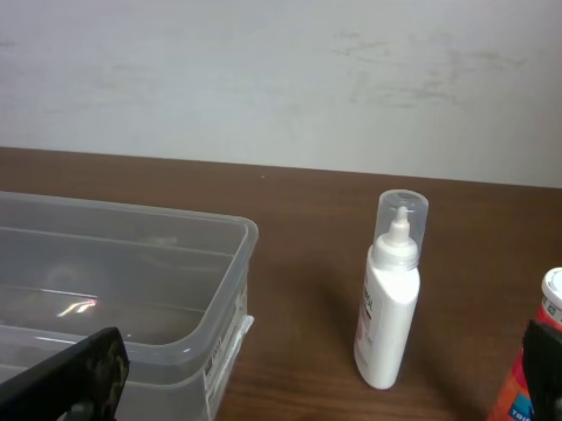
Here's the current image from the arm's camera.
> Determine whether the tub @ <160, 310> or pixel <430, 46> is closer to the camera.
the tub @ <160, 310>
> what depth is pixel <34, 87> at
64.4 cm
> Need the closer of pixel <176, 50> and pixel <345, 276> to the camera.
pixel <345, 276>
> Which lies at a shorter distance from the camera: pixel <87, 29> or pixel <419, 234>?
pixel <419, 234>
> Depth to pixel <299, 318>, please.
33.6 cm
